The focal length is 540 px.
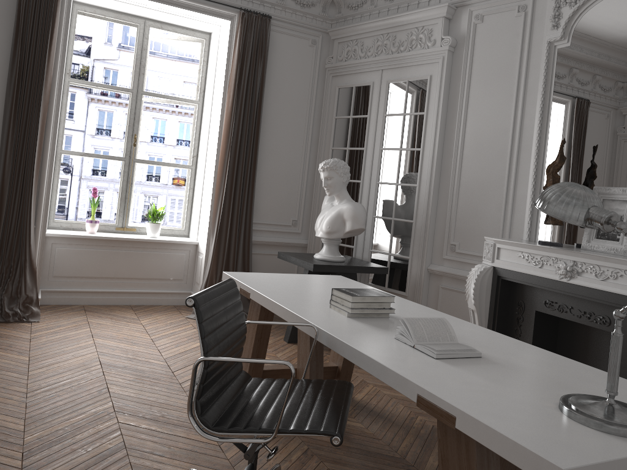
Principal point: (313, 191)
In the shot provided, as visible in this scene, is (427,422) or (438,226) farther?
(438,226)

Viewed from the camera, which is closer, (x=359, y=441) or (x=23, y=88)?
(x=359, y=441)

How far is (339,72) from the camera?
5812 mm

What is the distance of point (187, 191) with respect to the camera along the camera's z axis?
6.23m

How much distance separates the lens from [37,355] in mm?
3772

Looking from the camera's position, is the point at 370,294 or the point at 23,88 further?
the point at 23,88

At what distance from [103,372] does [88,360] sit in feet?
0.81

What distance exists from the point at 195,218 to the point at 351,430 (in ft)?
11.2

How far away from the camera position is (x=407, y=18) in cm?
513

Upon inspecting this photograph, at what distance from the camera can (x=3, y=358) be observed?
3.64m

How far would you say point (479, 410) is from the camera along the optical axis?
1.55 meters

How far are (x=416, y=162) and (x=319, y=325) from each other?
115 inches

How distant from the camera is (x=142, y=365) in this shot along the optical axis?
3799mm

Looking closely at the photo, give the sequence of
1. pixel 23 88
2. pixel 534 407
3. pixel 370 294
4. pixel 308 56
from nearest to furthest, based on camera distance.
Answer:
pixel 534 407
pixel 370 294
pixel 23 88
pixel 308 56

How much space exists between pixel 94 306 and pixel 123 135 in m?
3.86

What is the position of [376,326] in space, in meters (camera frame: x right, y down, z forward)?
(0.28, 0.62, 2.46)

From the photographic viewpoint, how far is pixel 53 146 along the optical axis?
4.85 metres

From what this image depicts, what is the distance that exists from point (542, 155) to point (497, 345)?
7.17ft

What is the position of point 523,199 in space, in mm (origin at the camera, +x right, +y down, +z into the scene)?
(1654, 64, 4256)

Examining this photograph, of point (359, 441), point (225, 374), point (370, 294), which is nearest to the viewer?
point (225, 374)

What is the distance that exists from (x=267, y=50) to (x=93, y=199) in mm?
2346

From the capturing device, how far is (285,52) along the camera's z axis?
19.1 feet

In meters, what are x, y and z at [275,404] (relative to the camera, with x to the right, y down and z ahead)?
(-0.14, 0.79, 1.99)
